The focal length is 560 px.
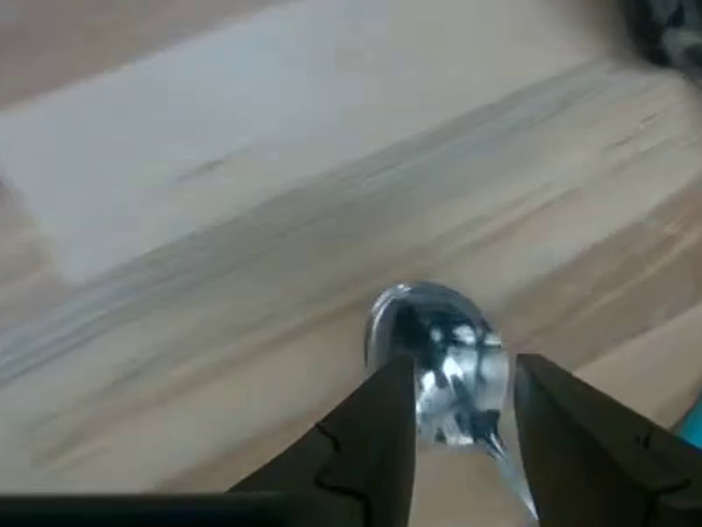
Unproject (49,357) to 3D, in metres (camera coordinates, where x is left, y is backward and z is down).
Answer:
(0.079, -0.158, 0.025)

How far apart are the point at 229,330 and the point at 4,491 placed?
74 mm

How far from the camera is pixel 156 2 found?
5.91 inches

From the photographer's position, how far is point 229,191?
15.8 cm

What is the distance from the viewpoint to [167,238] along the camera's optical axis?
158 mm

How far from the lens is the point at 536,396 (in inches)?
3.41

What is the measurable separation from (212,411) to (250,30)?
10.5 centimetres

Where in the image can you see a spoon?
[446,368]

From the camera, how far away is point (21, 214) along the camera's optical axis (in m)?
0.153

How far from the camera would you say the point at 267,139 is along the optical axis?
0.516 feet

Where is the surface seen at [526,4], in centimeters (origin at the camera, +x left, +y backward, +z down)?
(-5.1, -16.1, -7.6)

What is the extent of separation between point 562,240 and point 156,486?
14.1cm

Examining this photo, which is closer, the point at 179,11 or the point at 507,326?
the point at 179,11

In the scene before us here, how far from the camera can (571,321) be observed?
175 millimetres

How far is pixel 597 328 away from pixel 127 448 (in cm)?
14.7

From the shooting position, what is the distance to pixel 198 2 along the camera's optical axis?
0.151 metres
